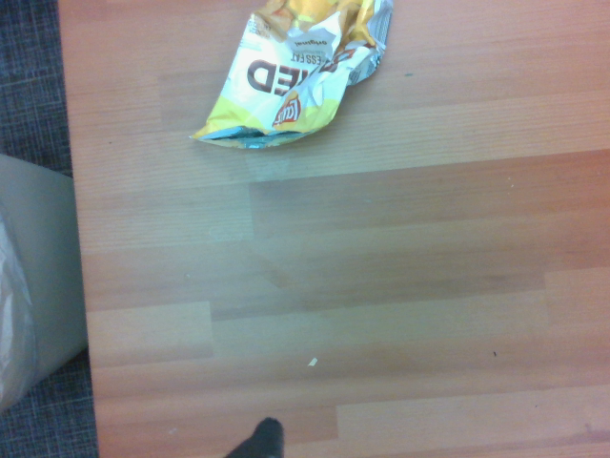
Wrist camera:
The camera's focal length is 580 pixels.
What's the distance from my viewpoint to point <411, 138>, in millimetres? A rough figure will do. Number only. -> 424
From this vantage point, how far off is point <543, 82>, in millimetres? A rough figure will do. Number only. -> 422
For this image, is point <214, 329> less than 600 mm away from the camera? True or false? -> true
How long would a straight line from point <457, 87> to point <214, 329> be, in millimetres? A rough figure will do. Number only. -> 253
What's the distance from my viewpoint to point <367, 83>, in millimetres? A rough figure will do. Number only. -> 422
Tell me the distance between point <500, 394> and point <367, 83>. Measure in millimetres. A rough figure will do. Number only. -> 251
